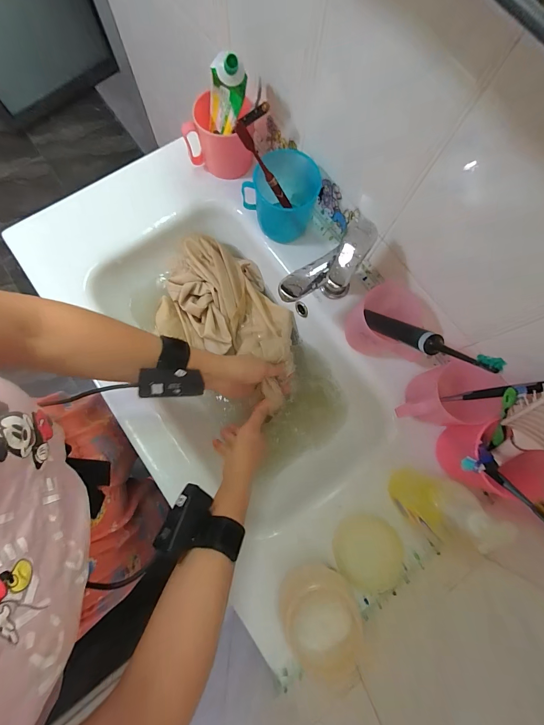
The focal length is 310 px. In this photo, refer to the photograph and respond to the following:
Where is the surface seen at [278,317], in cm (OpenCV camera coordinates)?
(1.1, -8.2, 56.6)

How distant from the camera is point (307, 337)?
0.593 m

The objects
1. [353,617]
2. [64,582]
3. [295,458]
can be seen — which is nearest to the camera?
[64,582]

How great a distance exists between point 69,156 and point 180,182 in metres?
1.418

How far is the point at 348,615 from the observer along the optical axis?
40.3 centimetres

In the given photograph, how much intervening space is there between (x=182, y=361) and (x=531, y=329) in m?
0.398

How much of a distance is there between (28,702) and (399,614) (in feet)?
1.258

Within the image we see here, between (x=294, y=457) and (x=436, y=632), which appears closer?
(x=436, y=632)

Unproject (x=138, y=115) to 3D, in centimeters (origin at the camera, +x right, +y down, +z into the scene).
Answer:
(-67.4, -124.7, 155.6)

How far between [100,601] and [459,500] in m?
0.441

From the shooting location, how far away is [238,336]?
1.948ft

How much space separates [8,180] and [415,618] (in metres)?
2.143

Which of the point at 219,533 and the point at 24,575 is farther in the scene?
the point at 219,533

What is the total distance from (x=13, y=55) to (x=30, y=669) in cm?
201.4

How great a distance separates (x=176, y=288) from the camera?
555mm

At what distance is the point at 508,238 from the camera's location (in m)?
0.320

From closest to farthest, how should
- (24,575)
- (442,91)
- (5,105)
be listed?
(24,575) < (442,91) < (5,105)

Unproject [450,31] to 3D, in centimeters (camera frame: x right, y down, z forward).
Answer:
(14.9, -27.8, 26.3)

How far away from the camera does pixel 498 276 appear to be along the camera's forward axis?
342 millimetres

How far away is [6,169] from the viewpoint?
1457 mm

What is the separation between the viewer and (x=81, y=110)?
1.460 meters

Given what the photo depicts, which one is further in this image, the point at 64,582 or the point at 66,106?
the point at 66,106

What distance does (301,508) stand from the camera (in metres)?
0.476
